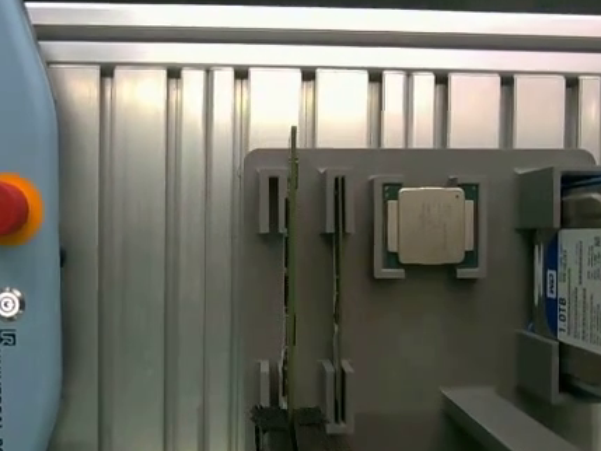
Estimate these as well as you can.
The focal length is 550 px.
Query: I want to know how far the surface at (212,404) is from the camera.
Result: 324 mm.
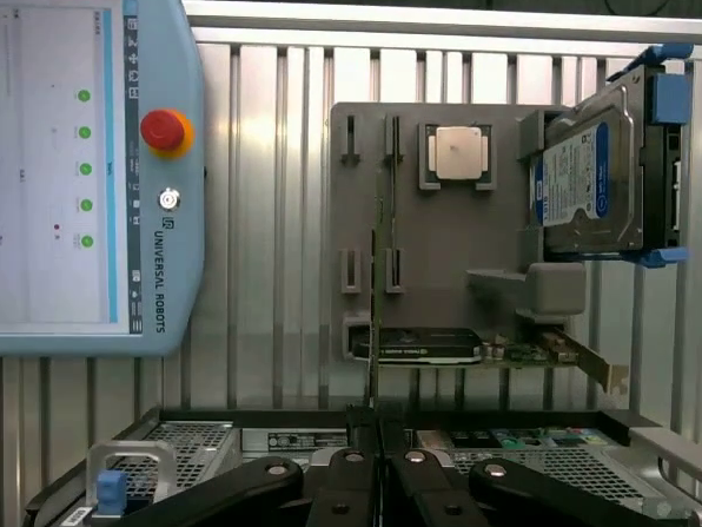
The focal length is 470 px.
Query: I want to know how far the surface at (501,328) is from the camera.
Result: 396 mm.
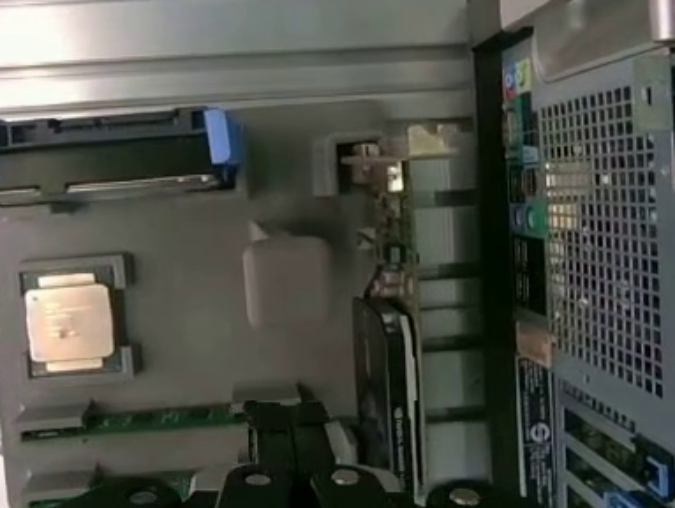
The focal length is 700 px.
Query: I want to know how far the surface at (154,270) is from the camera.
Result: 359 mm.
